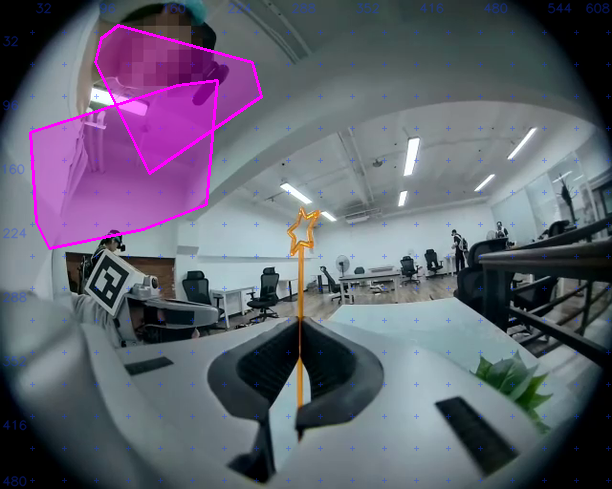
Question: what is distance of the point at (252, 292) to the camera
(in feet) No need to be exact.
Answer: 11 ft

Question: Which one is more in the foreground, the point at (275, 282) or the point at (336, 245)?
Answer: The point at (275, 282)

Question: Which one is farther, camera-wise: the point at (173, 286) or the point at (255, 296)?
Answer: The point at (255, 296)

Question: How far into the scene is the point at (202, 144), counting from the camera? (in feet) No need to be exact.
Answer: 6 ft

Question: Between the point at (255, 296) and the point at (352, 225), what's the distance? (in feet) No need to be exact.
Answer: 16 ft

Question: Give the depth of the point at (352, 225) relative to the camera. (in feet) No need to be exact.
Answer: 20 ft

